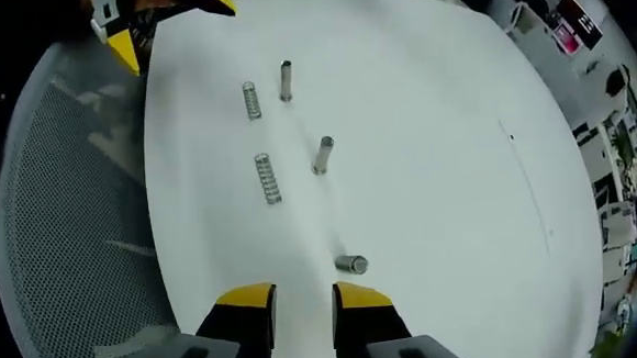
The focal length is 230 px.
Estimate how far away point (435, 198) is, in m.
0.246
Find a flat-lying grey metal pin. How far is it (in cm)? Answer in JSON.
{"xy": [348, 264], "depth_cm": 20.0}
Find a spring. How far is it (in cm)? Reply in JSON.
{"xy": [266, 174], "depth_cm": 24.7}
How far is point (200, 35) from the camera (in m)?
0.329
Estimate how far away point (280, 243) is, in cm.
22.4
